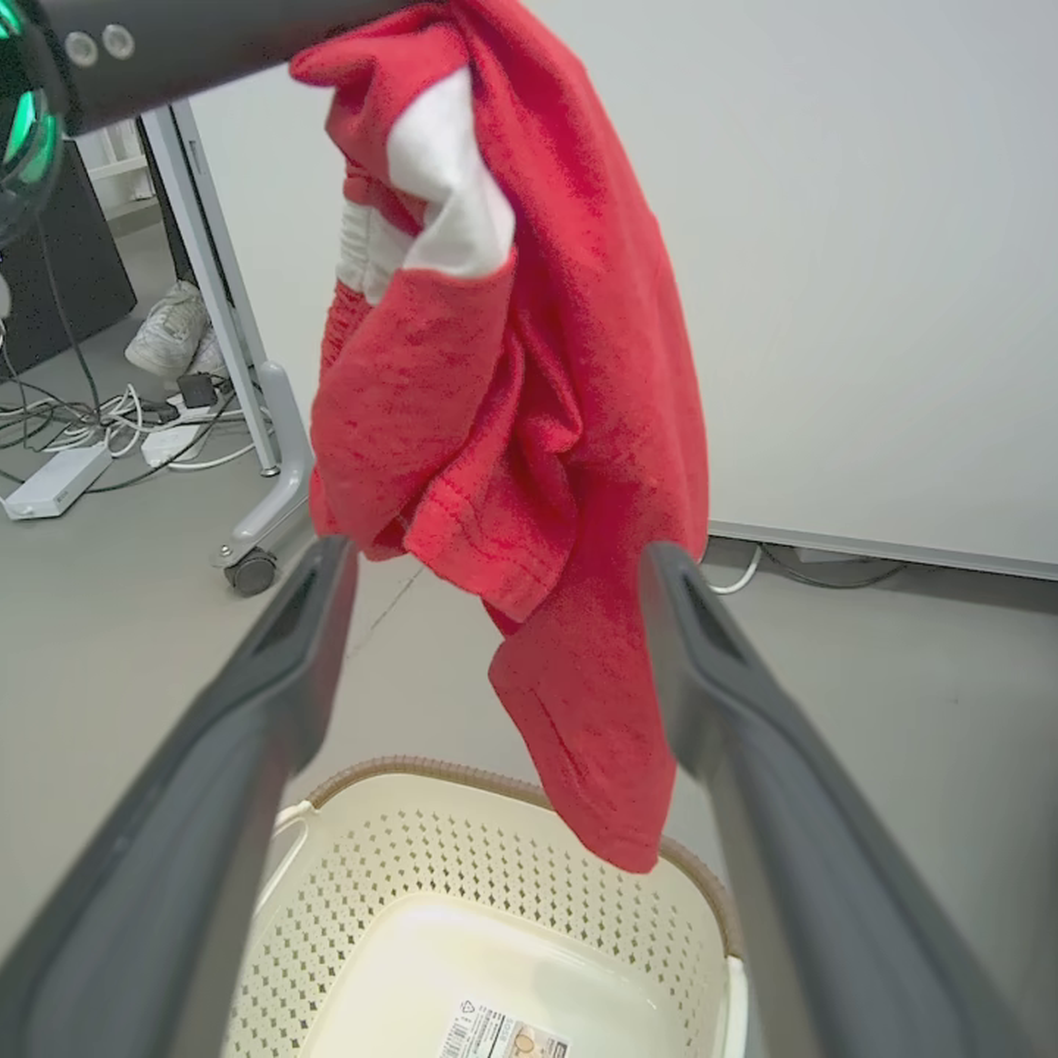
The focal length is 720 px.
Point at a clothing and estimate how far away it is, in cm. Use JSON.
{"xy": [507, 401], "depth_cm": 15.2}
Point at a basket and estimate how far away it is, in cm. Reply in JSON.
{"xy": [456, 942], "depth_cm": 53.5}
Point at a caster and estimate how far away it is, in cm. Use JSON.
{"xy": [253, 575], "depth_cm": 90.8}
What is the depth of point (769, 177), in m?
0.59
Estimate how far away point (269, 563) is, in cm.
91.3
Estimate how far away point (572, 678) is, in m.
0.20
